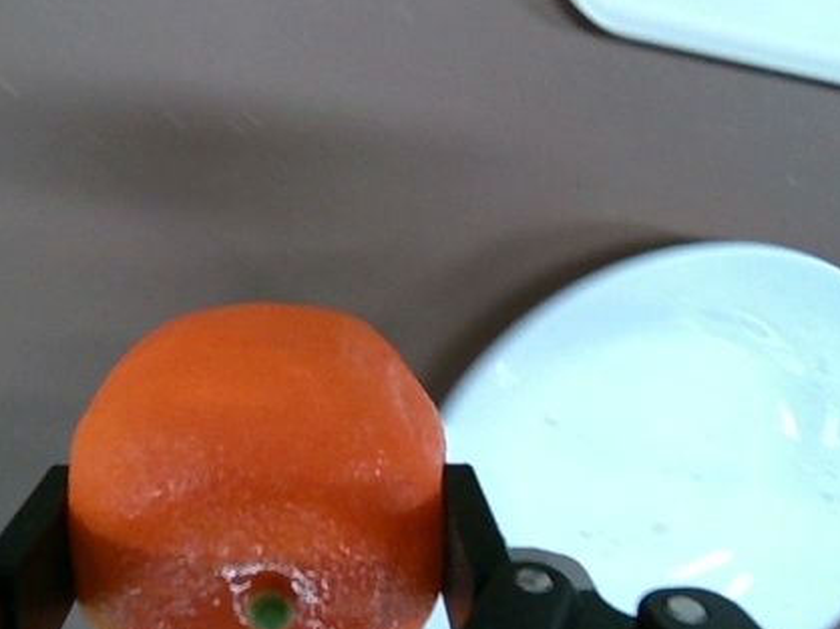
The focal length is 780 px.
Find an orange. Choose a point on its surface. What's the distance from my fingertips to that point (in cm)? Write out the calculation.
Where the fingertips would meet: pixel (261, 496), depth ≈ 16.4 cm
Orange: pixel (256, 495), depth ≈ 12.8 cm
Ahead = object depth - fingertip depth = 12.8 - 16.4 = -3.6 cm
Right of the fingertips ≈ 0.1 cm
Down from the fingertips ≈ -1.4 cm
Total distance = √(ahead² + right² + down²) = √((-3.6)² + 0.1² + (-1.4)²) = 3.9 cm
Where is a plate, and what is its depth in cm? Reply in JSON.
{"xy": [708, 418], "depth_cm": 33.5}
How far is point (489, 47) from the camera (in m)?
0.277
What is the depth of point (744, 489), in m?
0.348
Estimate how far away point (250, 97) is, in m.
0.269
